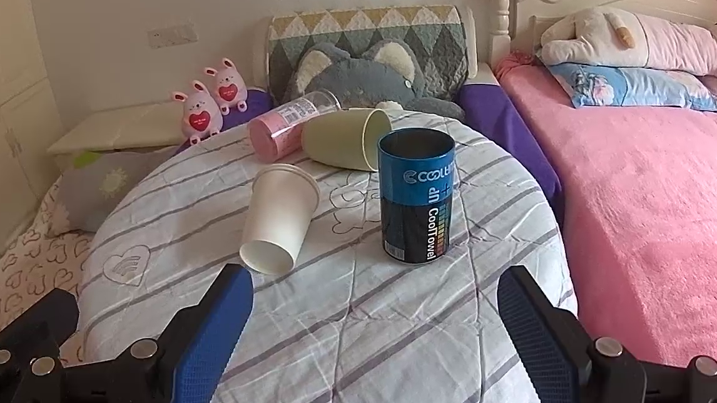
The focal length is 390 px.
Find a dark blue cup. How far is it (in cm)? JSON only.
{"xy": [416, 194], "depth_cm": 31.2}
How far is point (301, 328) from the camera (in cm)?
29.6
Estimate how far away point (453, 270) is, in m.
0.338
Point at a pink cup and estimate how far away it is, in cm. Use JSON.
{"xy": [281, 131], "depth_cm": 51.7}
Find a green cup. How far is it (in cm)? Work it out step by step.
Position in the image: (346, 138)
Endpoints: (342, 168), (349, 109)
Apparent span = sqrt((349 - 342)**2 + (168 - 109)**2) = 59 px
Real span ~ 7.5 cm
Depth = focal length * real span / apparent span = 390 * 7.5 / 59 = 49.6 cm
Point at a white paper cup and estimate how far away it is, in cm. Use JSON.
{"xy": [278, 218], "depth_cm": 34.8}
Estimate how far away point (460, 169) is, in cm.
48.7
